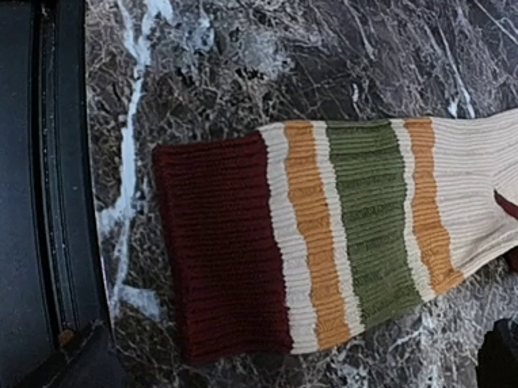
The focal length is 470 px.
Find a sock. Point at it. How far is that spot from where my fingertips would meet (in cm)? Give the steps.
Where the fingertips would meet: pixel (298, 372), depth ≈ 9.4 cm
Sock: pixel (311, 231), depth ≈ 16.8 cm
Ahead = object depth - fingertip depth = 16.8 - 9.4 = 7.4 cm
Right of the fingertips ≈ 0.5 cm
Down from the fingertips ≈ -1.7 cm
Straight-line distance = √(ahead² + right² + down²) = √(7.4² + 0.5² + (-1.7)²) = 7.6 cm
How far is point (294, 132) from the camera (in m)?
0.175
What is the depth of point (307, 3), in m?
0.206
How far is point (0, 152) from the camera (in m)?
0.130
